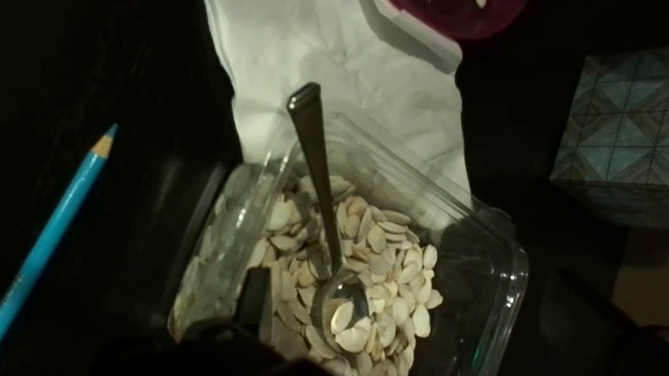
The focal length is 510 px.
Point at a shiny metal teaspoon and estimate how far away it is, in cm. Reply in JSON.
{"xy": [328, 216], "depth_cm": 20.7}
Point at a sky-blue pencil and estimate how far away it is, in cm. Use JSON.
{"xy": [9, 300], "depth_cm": 18.7}
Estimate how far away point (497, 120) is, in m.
0.37
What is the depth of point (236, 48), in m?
0.23
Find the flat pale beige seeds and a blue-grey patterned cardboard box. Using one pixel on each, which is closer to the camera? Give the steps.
Flat pale beige seeds: at (391, 292), depth ≈ 28.2 cm
Blue-grey patterned cardboard box: at (658, 119), depth ≈ 36.8 cm
Depths: 28.2 < 36.8
Answer: flat pale beige seeds
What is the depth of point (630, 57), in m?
0.40
